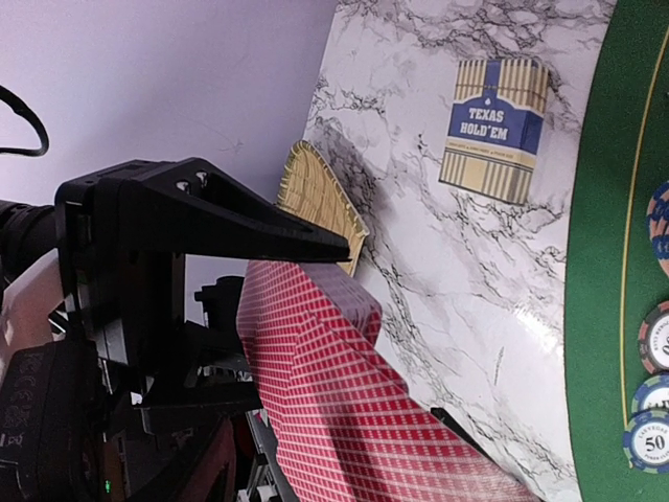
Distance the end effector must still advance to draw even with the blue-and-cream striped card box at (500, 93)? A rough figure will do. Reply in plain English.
About 15 centimetres, forward only.

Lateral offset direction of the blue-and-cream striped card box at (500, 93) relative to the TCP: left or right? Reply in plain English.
Going by the photo, right.

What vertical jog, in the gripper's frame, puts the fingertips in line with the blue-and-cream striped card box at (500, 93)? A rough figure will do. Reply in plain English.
You need 9 centimetres up.

